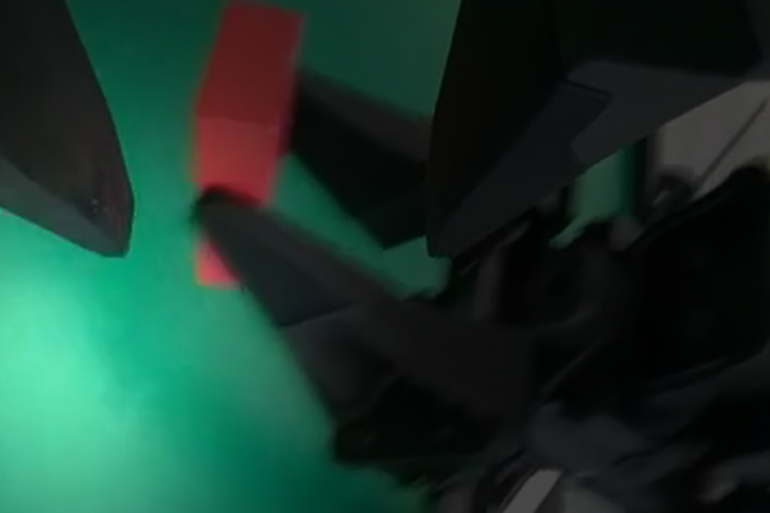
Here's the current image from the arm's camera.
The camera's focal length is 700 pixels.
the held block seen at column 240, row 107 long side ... 1.5 inches
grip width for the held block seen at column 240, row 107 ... 0.7 inches
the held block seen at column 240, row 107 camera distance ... 5.3 inches
